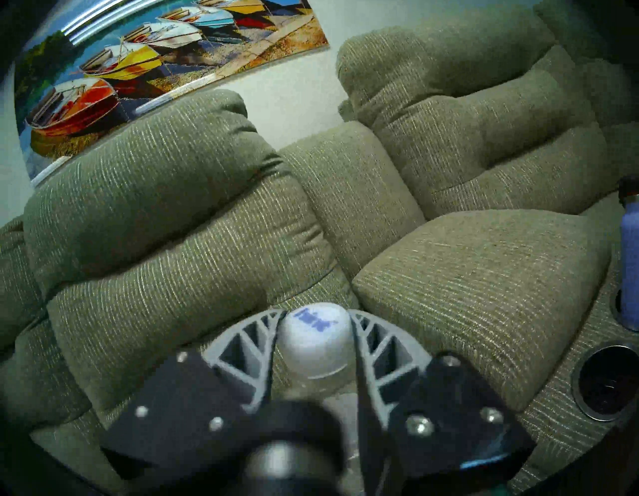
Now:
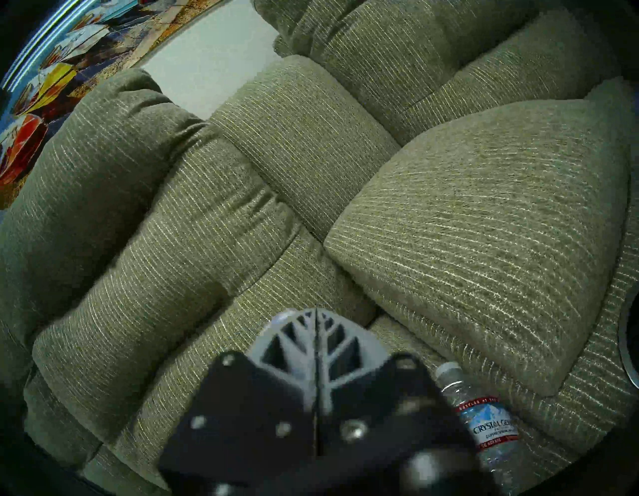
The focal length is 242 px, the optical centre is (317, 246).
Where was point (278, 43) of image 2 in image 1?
[344, 106]
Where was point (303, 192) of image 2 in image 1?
[341, 235]
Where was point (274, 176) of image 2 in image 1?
[322, 216]
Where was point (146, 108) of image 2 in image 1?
[242, 132]
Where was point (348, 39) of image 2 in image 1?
[407, 125]
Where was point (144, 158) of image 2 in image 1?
[234, 173]
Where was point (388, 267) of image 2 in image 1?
[415, 307]
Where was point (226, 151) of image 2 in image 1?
[295, 188]
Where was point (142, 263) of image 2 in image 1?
[205, 255]
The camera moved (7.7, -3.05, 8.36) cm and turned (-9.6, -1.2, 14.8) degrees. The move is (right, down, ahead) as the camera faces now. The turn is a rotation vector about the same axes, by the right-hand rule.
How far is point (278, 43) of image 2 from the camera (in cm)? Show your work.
Match in image 1: (344, 106)
Lens distortion: too large to triangulate
Estimated depth ≈ 60.9 cm
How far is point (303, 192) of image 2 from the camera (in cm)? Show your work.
Match in image 1: (341, 235)
Lens distortion: small
Corrected for the turn = (341, 235) rotated by (9.6, 1.2, -14.8) degrees = (338, 187)
Parallax in x = 338 − 303 = 35 px
Pixels from centre = 338 − 317 = 21 px
Depth = (focal length × move right − pixels from centre × move ahead) / parallax = (242 × 7.7 − 21 × 8.36) / 35 = (1863.4 − 175.56) / 35 = 1687.84 / 35 = 48.2 cm
